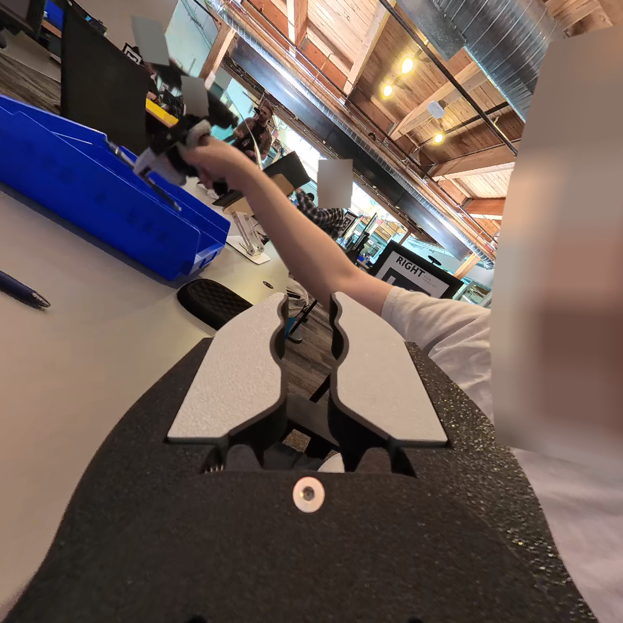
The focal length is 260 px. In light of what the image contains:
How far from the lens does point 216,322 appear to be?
39.8cm

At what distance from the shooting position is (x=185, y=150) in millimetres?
413

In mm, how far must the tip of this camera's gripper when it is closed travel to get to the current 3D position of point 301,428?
458

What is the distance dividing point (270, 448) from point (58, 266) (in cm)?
40.5

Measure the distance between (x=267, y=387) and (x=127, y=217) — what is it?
425 mm

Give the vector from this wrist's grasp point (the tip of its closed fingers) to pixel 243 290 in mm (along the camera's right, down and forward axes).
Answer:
(-154, -40, 452)

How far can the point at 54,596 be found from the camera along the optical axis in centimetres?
4.0

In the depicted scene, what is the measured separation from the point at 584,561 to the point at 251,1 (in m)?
6.942

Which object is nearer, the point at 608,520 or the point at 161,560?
the point at 161,560

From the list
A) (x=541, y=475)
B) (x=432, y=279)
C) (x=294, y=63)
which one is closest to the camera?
(x=541, y=475)

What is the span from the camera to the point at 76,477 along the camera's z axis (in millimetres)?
169

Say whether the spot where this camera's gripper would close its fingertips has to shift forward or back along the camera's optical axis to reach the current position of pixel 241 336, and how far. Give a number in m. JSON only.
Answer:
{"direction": "back", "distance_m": 0.049}

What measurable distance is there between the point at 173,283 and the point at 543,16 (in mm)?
2835

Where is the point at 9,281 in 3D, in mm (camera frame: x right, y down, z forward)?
(-274, -27, 237)

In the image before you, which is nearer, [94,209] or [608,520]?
[608,520]

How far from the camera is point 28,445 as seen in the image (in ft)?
0.545

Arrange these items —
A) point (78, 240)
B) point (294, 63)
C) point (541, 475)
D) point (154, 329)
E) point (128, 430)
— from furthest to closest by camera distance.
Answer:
point (294, 63) > point (78, 240) > point (154, 329) > point (541, 475) > point (128, 430)

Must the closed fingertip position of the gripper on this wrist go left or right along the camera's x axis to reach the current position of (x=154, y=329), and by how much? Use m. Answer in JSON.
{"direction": "left", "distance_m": 0.191}

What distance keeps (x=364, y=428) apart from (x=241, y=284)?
586 mm

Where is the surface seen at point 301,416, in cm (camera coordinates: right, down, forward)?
(-2.0, 22.0, 55.0)

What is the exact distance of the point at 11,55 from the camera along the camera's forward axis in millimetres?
3877

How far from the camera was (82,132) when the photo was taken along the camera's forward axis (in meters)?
0.458

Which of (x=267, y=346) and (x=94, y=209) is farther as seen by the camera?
(x=94, y=209)

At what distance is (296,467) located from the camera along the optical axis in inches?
17.91

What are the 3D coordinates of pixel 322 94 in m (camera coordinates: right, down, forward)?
(0.205, -4.104, 4.938)

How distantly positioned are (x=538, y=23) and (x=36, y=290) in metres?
2.926

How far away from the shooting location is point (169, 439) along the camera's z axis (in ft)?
0.204
